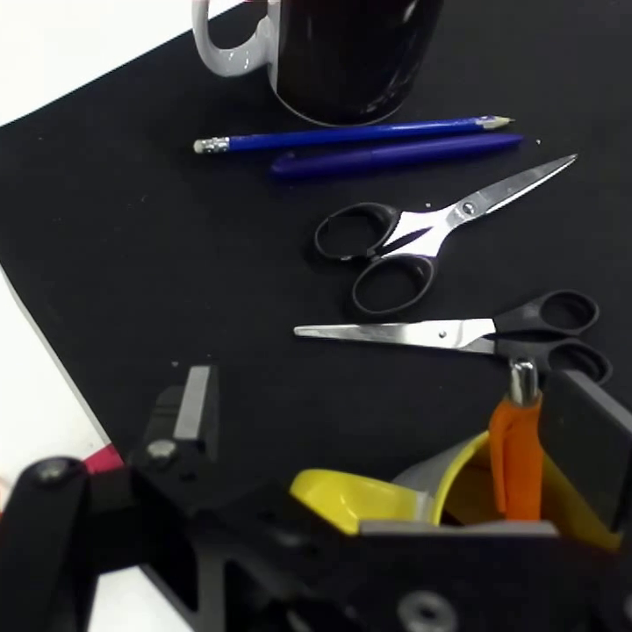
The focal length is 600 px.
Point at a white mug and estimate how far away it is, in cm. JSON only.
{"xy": [341, 46], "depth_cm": 28.2}
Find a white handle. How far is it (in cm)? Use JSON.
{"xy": [231, 62], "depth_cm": 32.1}
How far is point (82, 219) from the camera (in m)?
0.310
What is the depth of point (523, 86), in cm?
34.6
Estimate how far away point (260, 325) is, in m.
0.289
